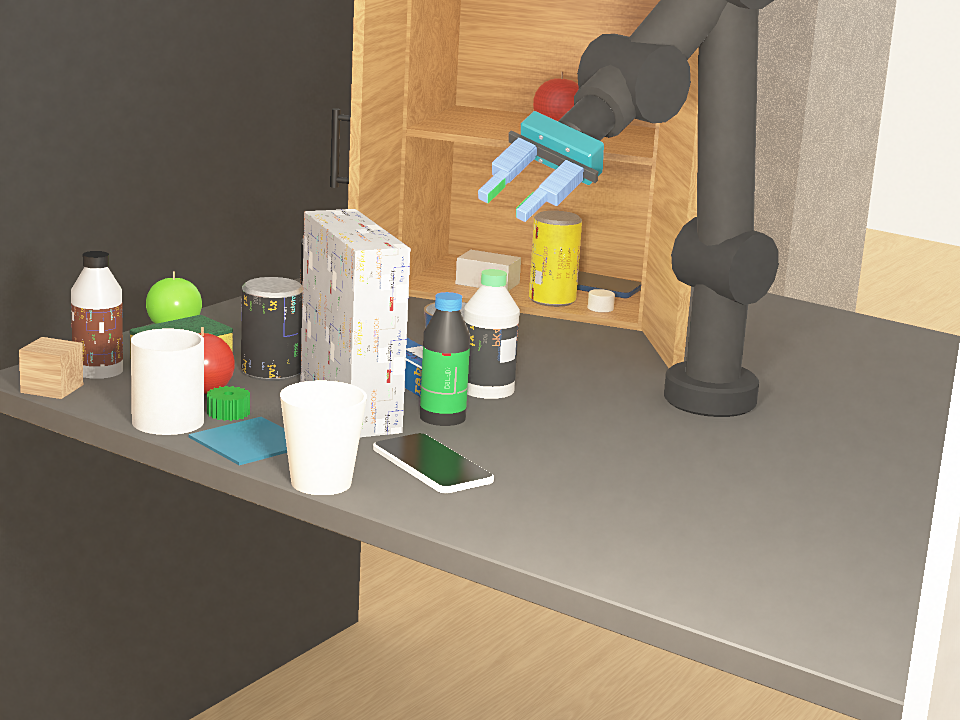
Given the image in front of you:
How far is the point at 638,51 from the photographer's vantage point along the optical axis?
1815mm

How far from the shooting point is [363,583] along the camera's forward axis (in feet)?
10.838

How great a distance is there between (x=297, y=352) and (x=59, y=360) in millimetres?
281

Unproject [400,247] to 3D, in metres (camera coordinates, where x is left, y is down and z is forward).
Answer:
(0.085, -0.120, 1.809)

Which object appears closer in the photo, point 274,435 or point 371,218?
point 274,435

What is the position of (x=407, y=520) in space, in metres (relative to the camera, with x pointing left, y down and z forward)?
(0.071, 0.158, 1.661)

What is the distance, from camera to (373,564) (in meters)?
3.385

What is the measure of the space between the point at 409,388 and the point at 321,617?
114.4 centimetres

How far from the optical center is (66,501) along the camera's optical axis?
2443mm

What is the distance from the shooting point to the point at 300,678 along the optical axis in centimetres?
294.5

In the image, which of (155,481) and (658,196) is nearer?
(658,196)

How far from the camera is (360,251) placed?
1.788 m

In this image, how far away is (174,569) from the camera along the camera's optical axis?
267.8cm

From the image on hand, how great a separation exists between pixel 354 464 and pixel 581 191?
2.850ft

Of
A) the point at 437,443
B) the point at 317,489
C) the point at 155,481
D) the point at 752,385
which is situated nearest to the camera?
the point at 317,489

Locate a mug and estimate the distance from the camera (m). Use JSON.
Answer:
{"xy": [167, 381], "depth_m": 1.818}

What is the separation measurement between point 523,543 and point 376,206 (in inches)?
29.32

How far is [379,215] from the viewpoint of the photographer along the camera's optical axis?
2258mm

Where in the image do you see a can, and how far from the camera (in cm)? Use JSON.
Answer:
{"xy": [555, 258], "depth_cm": 230.8}
